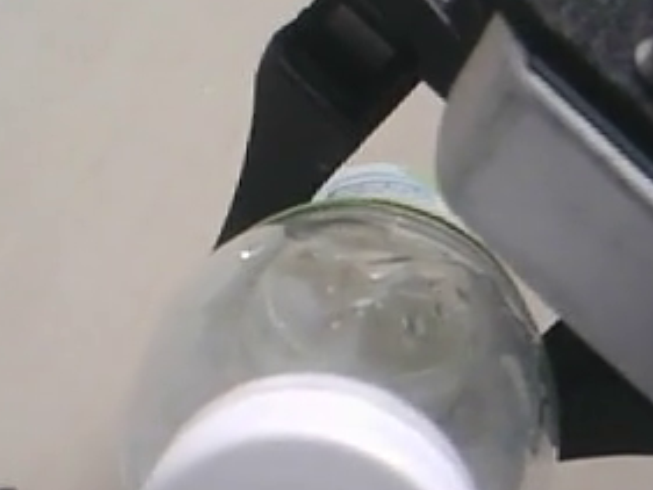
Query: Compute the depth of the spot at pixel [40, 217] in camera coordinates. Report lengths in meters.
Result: 0.360 meters
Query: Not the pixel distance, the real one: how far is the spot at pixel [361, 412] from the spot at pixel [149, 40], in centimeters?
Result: 26.3 centimeters
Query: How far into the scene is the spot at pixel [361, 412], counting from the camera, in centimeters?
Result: 12.6 centimeters
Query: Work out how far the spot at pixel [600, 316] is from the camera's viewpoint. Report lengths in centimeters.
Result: 13.6 centimeters
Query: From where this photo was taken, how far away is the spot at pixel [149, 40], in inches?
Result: 14.5 inches
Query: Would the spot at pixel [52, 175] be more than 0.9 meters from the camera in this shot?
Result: no
